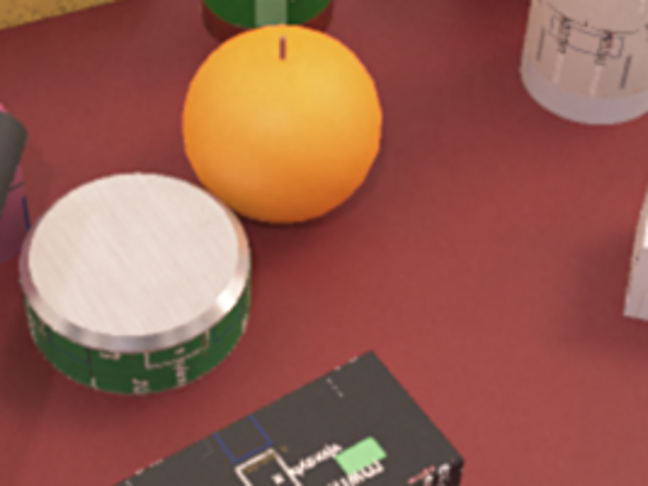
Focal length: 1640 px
Would pixel (112, 304) be farther from the viewpoint than pixel (66, 27)?
nope

Is the camera more than 43 cm away from pixel (535, 370)?
yep

Say the depth of pixel (394, 295).
63.6 cm

Please report the distance between the lens and pixel (202, 270).
59.6 cm

Need depth of pixel (54, 127) from the camera.
68.8 cm

